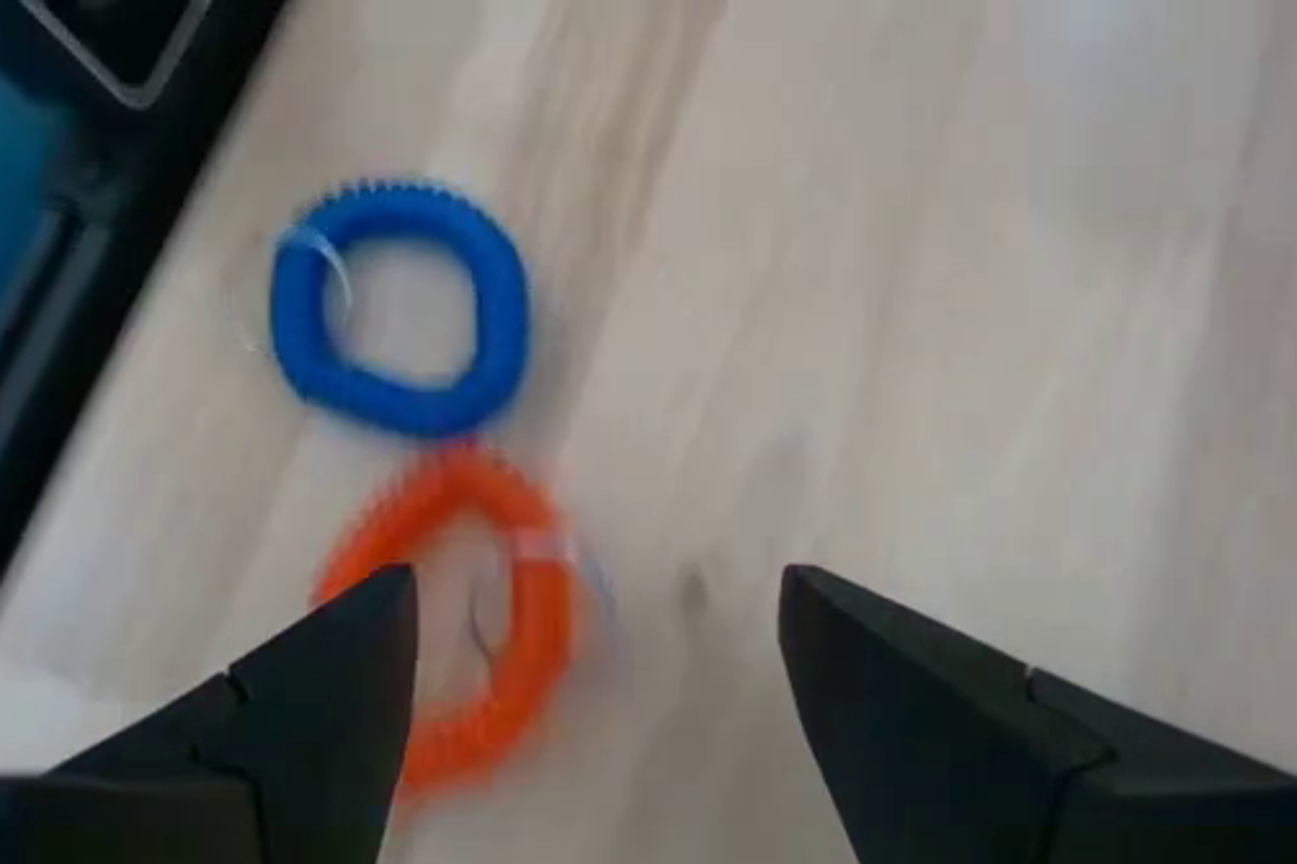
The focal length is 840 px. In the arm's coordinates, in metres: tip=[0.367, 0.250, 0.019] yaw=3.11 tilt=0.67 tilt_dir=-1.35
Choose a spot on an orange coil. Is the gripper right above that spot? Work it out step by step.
Orange coil: pixel (462, 738)
Where the gripper would land: (629, 622)
Error right in the image ≈ -0.025 m
Error up in the image ≈ -0.019 m
Image right, in the arm's axes = (cos(yaw), sin(yaw)) = (cos(3.11), sin(3.11)) = (-1.000, 0.032)
Image up, in the arm's axes = (-sin(yaw), cos(yaw)) = (-0.032, -1.000)
Move = error right * image right + error up * image up = -0.025 * (-1.000, 0.032) + (-0.019) * (-0.032, -1.000) = (0.026, 0.018) m
Target = tip + move = (0.367, 0.250) + (0.026, 0.018) = (0.393, 0.268) m
Length of the move = sqrt(0.026^2 + 0.018^2) = 0.032 m
Lined up (within 0.02 m)? 0.032 >= 0.02, so no
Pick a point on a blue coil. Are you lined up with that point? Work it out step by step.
Blue coil: pixel (382, 207)
Where the gripper would land: (629, 622)
Error right in the image ≈ -0.043 m
Error up in the image ≈ 0.077 m
Image right, in the arm's axes = (cos(yaw), sin(yaw)) = (cos(3.11), sin(3.11)) = (-1.000, 0.032)
Image up, in the arm's axes = (-sin(yaw), cos(yaw)) = (-0.032, -1.000)
Move = error right * image right + error up * image up = -0.043 * (-1.000, 0.032) + 0.077 * (-0.032, -1.000) = (0.041, -0.078) m
Target = tip + move = (0.367, 0.250) + (0.041, -0.078) = (0.408, 0.172) m
Length of the move = sqrt(0.041^2 + (-0.078)^2) = 0.088 m
Lined up (within 0.02 m)? 0.088 >= 0.02, so no
